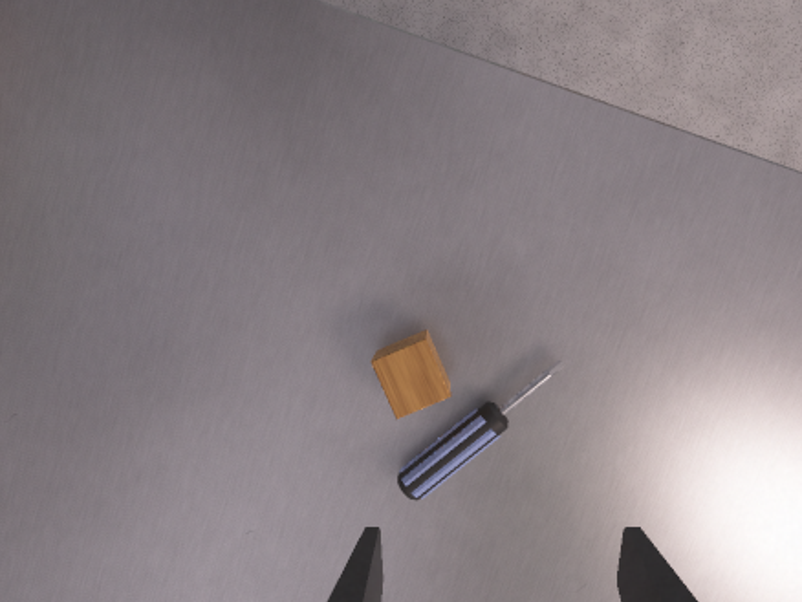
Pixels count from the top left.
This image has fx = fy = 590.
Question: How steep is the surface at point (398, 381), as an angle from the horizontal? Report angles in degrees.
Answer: 0°

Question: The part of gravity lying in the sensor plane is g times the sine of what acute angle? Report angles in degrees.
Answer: 7°

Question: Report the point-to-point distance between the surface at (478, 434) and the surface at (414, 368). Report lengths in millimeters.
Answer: 59 mm

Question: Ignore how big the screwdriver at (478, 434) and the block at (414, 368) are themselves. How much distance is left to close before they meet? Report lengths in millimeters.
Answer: 21 mm

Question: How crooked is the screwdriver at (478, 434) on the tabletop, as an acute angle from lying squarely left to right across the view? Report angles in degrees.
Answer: 40°

